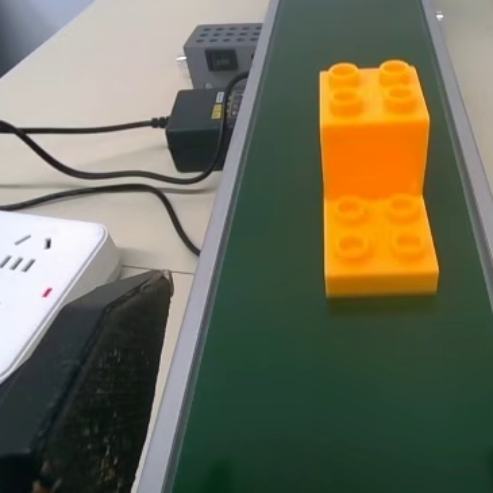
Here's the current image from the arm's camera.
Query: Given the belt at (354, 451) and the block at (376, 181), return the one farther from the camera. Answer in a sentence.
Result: The block is further away.
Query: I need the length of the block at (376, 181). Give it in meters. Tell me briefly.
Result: Maybe 0.068 m.
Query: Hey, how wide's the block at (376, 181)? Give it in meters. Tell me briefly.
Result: Around 0.029 m, I'd say.
